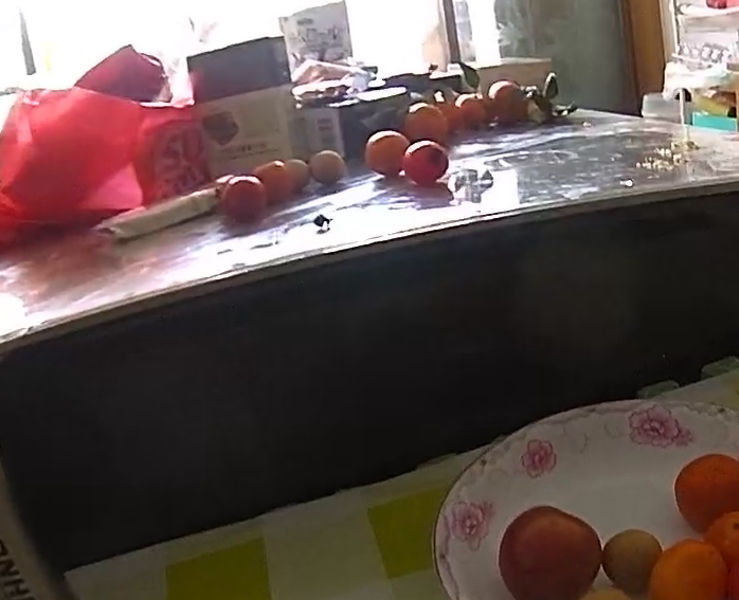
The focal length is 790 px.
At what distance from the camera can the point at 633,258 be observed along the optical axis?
0.421 meters

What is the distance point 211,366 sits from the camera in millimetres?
388

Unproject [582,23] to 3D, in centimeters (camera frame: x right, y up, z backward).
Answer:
(78.4, 109.4, -285.3)

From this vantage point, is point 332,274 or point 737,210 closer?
point 332,274

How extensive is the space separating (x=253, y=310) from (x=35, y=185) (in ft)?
1.203

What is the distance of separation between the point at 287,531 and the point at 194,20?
254.1 cm

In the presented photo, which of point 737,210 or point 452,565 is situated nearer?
point 452,565

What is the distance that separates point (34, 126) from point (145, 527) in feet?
1.242

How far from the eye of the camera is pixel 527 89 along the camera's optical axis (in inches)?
31.13

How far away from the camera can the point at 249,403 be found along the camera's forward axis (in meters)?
0.399

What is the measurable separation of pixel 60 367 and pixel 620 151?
38.7 centimetres

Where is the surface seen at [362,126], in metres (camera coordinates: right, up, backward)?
(-0.008, 0.161, -0.719)

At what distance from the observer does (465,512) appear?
349mm

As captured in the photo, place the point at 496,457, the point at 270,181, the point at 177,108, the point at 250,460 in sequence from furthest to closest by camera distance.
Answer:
the point at 177,108
the point at 270,181
the point at 250,460
the point at 496,457

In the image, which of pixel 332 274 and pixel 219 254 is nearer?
pixel 332 274

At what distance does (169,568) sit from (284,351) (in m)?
0.132

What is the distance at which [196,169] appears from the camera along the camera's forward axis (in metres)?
0.726

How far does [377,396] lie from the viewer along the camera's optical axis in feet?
1.359

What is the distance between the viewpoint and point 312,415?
1.346ft

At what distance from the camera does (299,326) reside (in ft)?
1.280

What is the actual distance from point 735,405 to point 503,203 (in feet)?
0.577

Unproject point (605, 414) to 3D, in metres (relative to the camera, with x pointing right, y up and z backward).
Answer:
(0.120, -0.056, -0.389)

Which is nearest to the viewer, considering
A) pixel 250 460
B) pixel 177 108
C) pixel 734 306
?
pixel 250 460
